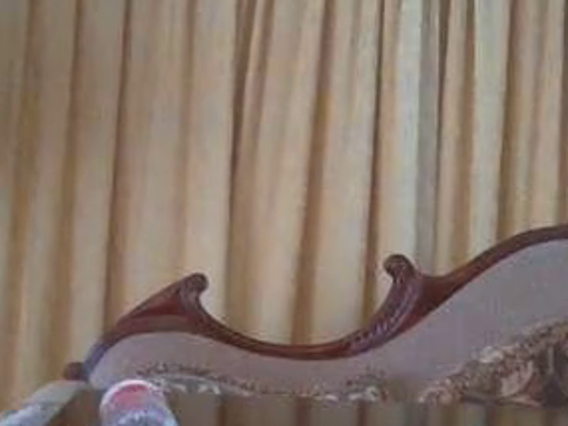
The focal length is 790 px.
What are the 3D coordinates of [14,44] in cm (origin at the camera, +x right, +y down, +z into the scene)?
(-90.9, -56.7, 264.6)

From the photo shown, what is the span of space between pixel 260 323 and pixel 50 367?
0.730 metres

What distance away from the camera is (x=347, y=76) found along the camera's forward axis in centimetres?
274.4

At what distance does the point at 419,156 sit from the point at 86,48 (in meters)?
1.189

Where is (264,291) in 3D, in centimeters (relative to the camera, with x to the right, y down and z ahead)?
(-7.0, 27.3, 270.1)

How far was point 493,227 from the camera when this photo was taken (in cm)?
276.7

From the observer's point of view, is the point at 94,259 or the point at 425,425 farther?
the point at 94,259

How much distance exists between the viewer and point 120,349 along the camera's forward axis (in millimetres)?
2077

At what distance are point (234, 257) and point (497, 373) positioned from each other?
3.462ft

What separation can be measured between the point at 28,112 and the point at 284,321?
112.2 centimetres

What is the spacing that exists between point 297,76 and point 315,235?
0.551m

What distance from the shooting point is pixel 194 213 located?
2.682 metres

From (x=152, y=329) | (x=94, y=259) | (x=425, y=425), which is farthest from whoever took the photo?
(x=94, y=259)

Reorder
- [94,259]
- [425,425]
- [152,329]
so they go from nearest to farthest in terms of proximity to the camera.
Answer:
[425,425]
[152,329]
[94,259]

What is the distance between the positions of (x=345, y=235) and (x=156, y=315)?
2.745 feet

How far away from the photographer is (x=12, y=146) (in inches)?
103.74

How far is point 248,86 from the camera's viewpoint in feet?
8.908

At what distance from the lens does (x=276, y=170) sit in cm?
272.5

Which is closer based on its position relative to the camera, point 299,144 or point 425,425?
point 425,425

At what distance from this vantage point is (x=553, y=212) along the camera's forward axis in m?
2.765

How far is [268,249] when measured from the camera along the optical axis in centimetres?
270.8

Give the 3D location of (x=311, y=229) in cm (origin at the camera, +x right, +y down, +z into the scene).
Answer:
(9.5, 6.1, 272.4)
